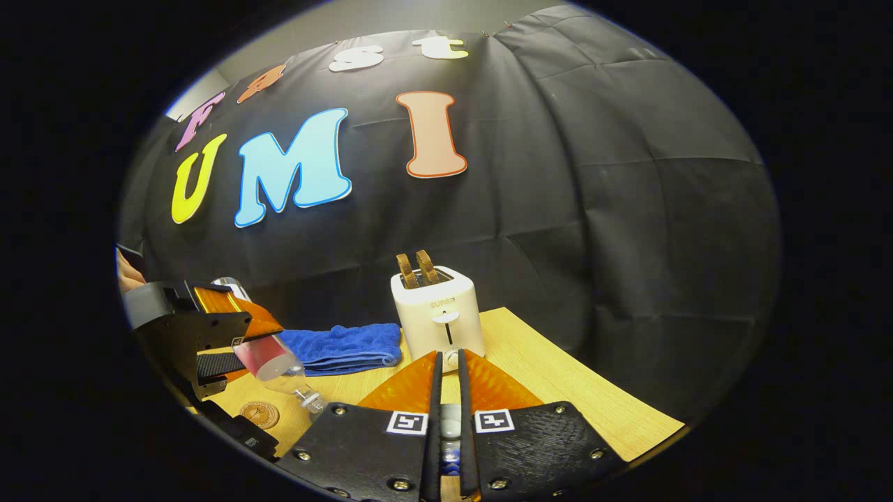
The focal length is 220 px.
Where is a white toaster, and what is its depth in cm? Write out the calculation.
Position in the image: (438, 312)
Edge pixels: (402, 327), (478, 310)
Size in the image = sqrt((478 - 402)**2 + (327 - 310)**2) = 78 px
True size ~ 11.5 cm
Distance = focal length * true size / size in the image = 220 * 11.5 / 78 = 32.4 cm
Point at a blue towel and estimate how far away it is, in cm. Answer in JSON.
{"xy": [342, 351], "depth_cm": 36.6}
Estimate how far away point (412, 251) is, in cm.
52.1
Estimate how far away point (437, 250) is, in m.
0.537
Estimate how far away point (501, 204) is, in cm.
55.4
